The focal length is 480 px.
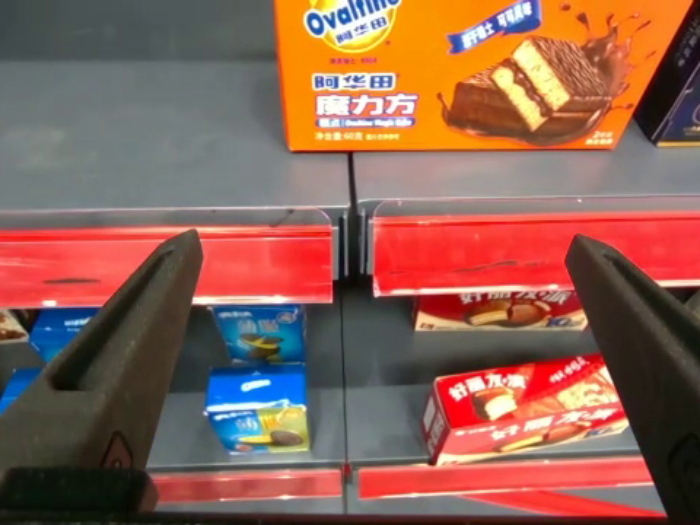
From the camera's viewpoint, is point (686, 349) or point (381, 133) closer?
point (686, 349)

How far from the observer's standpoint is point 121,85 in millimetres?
294

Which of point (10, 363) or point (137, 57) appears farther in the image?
point (10, 363)

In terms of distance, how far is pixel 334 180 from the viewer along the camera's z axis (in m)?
0.243

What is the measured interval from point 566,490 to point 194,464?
0.422 m

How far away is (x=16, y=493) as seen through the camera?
0.059m

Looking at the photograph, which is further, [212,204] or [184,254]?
[212,204]

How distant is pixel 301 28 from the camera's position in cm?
20.3

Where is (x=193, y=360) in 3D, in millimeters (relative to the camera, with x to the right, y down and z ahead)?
(-194, 122, 592)

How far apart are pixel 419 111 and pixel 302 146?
0.204ft

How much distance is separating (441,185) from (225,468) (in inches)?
16.96

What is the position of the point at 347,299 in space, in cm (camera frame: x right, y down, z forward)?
(-0.3, 5.1, 65.4)

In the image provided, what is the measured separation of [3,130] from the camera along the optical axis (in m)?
0.267

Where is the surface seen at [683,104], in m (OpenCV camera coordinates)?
(0.170, -0.081, 0.239)

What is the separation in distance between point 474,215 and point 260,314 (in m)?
0.324

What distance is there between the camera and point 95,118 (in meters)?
0.274

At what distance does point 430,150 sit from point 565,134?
2.74 inches

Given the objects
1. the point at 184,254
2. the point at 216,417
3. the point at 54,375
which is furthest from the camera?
the point at 216,417

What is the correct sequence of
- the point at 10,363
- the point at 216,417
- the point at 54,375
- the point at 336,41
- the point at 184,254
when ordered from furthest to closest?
the point at 10,363
the point at 216,417
the point at 336,41
the point at 184,254
the point at 54,375

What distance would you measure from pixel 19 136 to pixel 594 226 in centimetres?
30.9

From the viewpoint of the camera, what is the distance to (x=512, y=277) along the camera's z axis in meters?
0.242

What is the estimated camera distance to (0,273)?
0.773ft

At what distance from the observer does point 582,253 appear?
0.116 meters
